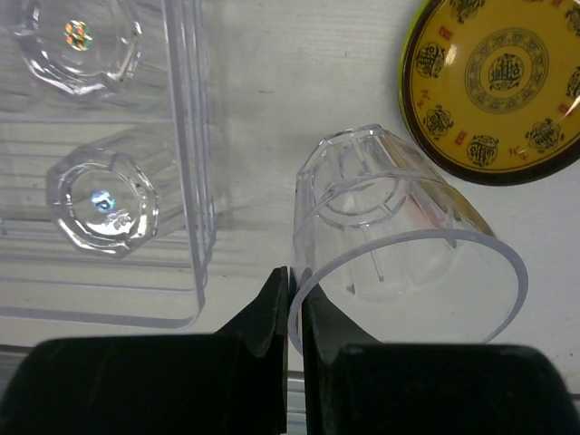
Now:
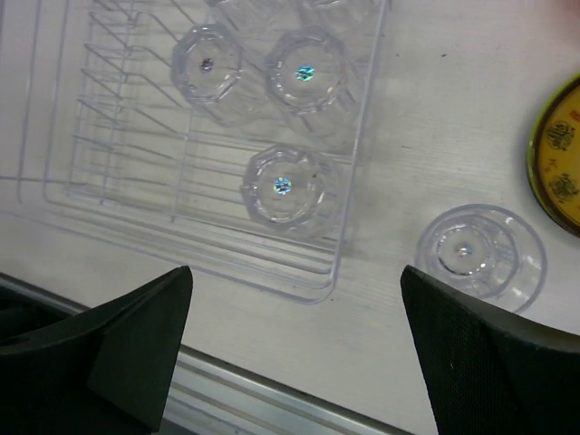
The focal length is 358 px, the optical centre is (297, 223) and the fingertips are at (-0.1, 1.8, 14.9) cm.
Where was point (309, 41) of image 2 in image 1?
out of view
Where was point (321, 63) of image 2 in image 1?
[93, 12]
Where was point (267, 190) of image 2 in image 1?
[85, 209]
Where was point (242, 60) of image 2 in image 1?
out of view
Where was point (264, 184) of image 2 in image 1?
[78, 202]
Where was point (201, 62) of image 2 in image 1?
out of view
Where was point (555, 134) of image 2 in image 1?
[425, 60]
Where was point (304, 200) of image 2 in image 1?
[135, 215]
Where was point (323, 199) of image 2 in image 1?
[158, 210]
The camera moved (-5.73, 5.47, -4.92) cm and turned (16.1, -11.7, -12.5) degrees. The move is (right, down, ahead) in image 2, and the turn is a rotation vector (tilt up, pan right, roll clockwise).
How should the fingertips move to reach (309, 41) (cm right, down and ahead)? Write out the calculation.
In image 1: out of view, so can't triangulate
Depth by eye: about 25.8 cm
Right of the camera = (x - centre x) * depth / focal length = (309 - 297) * 25.8 / 358 = 0.9 cm
Down from the camera = (y - centre y) * depth / focal length = (41 - 223) * 25.8 / 358 = -13.1 cm
Offset = (right, down, depth) - fingertips = (0.9, -13.1, 25.8) - (-0.1, 1.8, 14.9) = (1.0, -14.9, 10.9) cm
Between the fingers? no
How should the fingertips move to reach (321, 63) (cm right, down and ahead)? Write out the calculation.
In image 1: (93, 12)
Lens distortion: small
Corrected for the turn = (93, 12) rotated by (-16.1, 11.7, 12.5) degrees = (228, 117)
Disparity in x = 228 - 321 = -93 px
Pixels from centre = 228 - 297 = -69 px
Depth = (focal length * move right - pixels from centre * move ahead) / disparity = (358 * (-5.73) - (-69) * (-4.92)) / (-93) = (-2051.34 - 339.48) / (-93) = -2390.82 / (-93) = 25.7 cm
Right of the camera = (x - centre x) * depth / focal length = (321 - 297) * 25.7 / 358 = 1.7 cm
Down from the camera = (y - centre y) * depth / focal length = (63 - 223) * 25.7 / 358 = -11.5 cm
Offset = (right, down, depth) - fingertips = (1.7, -11.5, 25.7) - (-0.1, 1.8, 14.9) = (1.8, -13.3, 10.8) cm
Between the fingers? no
